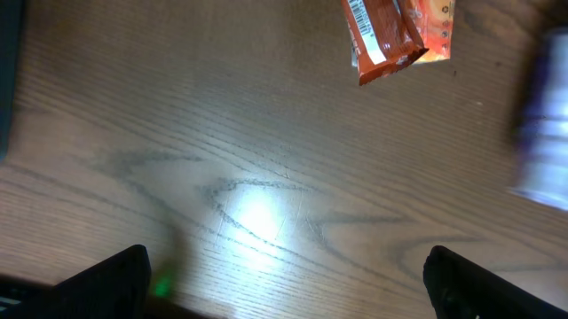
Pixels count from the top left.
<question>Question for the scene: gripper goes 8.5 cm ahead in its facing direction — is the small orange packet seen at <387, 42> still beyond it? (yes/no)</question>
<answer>Yes.</answer>
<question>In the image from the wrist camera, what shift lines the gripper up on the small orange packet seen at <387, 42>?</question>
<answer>For a straight-on approach to the small orange packet seen at <387, 42>, shift the end effector 7.1 cm right and 5.8 cm up.</answer>
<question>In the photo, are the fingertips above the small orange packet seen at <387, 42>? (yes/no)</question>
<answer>No.</answer>
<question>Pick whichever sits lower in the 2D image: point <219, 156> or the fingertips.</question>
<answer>The fingertips are lower in the 2D image.</answer>
